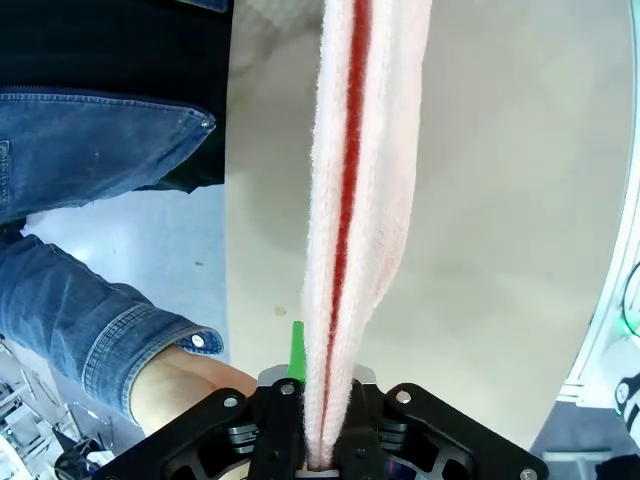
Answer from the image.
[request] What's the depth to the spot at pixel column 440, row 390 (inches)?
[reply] 21.2 in
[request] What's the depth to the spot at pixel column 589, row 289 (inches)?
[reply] 16.7 in
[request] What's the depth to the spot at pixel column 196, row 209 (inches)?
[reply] 62.6 in
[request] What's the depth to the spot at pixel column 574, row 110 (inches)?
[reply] 14.5 in
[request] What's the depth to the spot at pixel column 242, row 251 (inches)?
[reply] 22.5 in
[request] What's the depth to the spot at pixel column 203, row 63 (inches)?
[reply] 17.6 in
